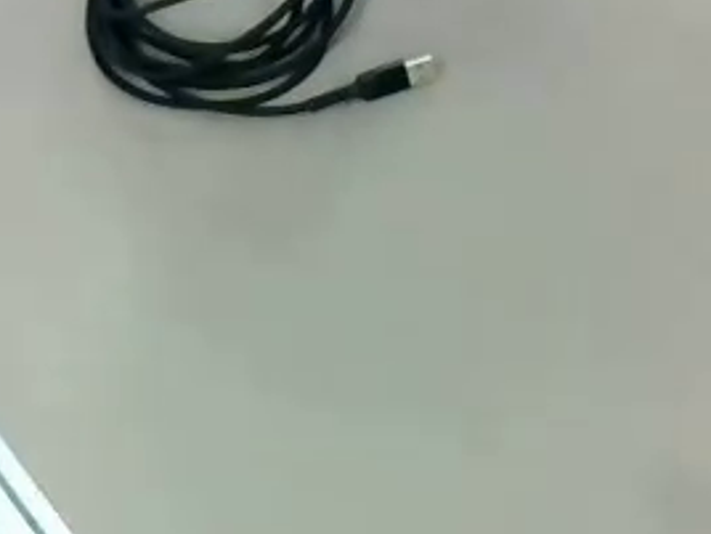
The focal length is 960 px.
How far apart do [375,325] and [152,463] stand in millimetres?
117

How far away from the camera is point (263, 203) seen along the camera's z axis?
428 mm

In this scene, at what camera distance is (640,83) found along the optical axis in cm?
41.4

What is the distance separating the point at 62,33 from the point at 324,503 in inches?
10.40

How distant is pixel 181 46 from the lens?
1.422ft

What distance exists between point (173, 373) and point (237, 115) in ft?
0.397

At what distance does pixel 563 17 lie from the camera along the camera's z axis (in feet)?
1.391

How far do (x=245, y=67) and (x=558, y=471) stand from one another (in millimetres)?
226

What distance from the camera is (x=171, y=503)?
0.410m

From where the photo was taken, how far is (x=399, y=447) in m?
0.400

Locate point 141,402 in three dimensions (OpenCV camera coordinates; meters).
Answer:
(-0.096, 0.060, 0.420)

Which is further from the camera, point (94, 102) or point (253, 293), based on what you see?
point (94, 102)

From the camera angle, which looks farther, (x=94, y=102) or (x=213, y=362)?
(x=94, y=102)

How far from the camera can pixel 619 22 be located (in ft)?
1.378

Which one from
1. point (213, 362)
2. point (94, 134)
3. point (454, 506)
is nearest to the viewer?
point (454, 506)

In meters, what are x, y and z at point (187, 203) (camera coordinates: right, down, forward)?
(-0.077, -0.030, 0.433)

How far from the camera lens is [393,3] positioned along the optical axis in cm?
43.6

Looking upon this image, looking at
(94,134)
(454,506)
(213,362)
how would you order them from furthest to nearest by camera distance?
1. (94,134)
2. (213,362)
3. (454,506)

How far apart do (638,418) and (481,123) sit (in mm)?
145

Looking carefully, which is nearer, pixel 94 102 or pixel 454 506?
pixel 454 506

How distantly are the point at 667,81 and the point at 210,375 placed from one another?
243 mm

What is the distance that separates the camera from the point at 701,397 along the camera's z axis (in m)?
0.386

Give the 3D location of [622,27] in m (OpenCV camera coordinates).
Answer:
(0.121, -0.111, 0.419)
